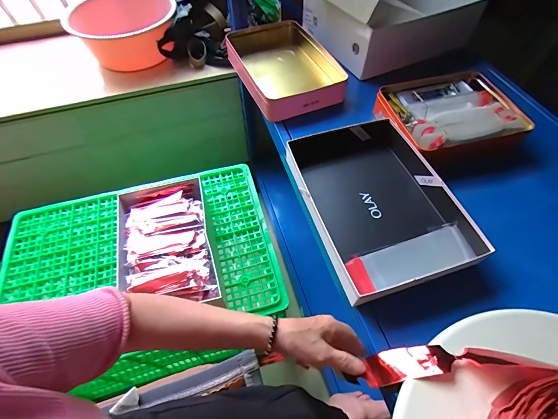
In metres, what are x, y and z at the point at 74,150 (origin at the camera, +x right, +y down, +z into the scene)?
(-0.781, -0.225, 1.138)

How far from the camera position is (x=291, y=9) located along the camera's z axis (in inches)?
35.26

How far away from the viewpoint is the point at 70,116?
1005 mm

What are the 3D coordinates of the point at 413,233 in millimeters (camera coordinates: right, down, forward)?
(225, 39, 498)

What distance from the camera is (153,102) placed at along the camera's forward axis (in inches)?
40.85

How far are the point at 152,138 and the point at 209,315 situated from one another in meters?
0.97

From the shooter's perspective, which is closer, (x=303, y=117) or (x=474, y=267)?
(x=474, y=267)

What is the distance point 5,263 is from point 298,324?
81.6 centimetres

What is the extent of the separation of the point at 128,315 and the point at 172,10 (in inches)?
40.55

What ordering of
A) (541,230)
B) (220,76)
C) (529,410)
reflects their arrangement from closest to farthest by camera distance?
(529,410), (541,230), (220,76)

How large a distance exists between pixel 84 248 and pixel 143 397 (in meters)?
0.44

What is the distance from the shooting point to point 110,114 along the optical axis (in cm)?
102.2

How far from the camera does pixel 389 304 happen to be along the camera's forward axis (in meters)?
0.43

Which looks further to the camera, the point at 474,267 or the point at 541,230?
the point at 541,230

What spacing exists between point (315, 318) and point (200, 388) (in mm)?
277

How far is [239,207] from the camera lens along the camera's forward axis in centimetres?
83.1

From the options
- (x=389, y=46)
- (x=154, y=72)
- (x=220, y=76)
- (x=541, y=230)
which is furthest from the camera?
(x=154, y=72)

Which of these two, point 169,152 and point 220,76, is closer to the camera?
point 220,76

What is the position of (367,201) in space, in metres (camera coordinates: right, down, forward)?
(0.156, -0.014, 0.528)

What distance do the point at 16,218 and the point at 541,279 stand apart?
1222 mm

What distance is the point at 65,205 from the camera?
2.791ft

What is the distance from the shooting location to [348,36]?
2.364ft

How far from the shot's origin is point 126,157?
1.19 metres
